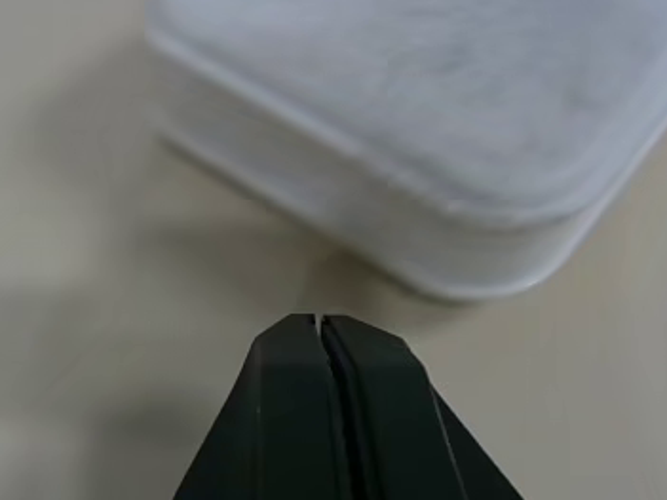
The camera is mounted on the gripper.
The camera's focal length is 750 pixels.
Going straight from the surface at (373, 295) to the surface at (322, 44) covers 1.6 inches.
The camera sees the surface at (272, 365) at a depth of 3.0 inches.
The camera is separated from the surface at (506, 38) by 4.6 inches.
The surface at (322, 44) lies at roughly 4.4 inches from the camera.
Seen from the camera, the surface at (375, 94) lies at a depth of 4.3 inches.
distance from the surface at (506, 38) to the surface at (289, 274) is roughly 2.0 inches
